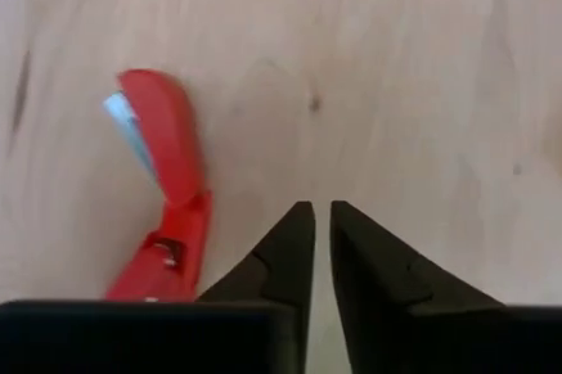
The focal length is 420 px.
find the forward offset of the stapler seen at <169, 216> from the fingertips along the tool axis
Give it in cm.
1.1
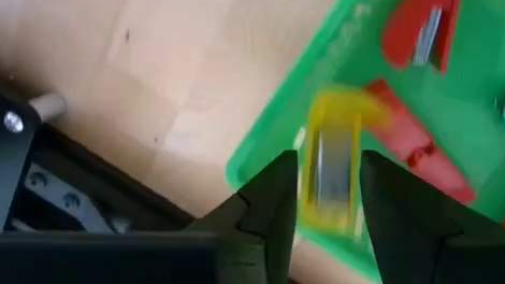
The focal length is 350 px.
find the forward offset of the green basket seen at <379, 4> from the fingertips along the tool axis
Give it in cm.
5.2
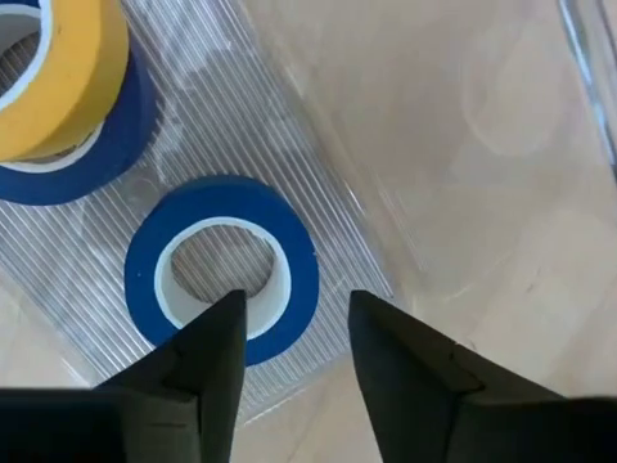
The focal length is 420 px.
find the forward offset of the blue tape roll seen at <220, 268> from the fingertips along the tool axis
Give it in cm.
5.0
